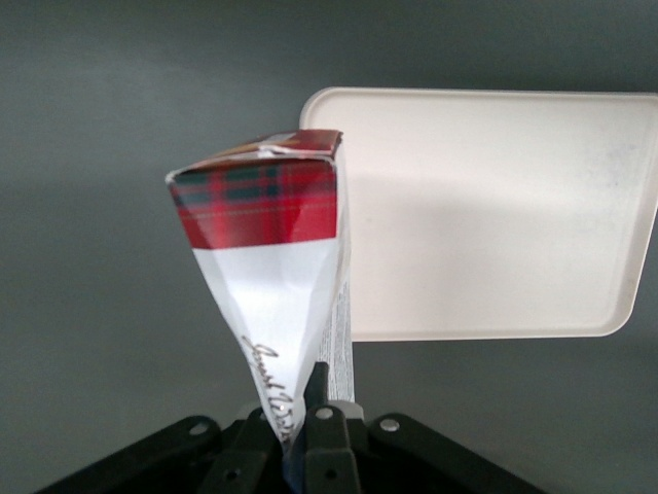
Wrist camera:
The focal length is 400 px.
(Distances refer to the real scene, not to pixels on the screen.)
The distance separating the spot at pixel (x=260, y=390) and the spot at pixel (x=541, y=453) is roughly 560 mm.
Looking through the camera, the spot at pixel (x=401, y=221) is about 422 mm away.
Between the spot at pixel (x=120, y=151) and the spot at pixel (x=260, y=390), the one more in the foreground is the spot at pixel (x=260, y=390).
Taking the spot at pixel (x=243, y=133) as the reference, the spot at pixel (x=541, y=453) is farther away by 130 mm.
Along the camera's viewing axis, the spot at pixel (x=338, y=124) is 392 mm out.
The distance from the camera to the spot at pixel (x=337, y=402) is 133 mm.
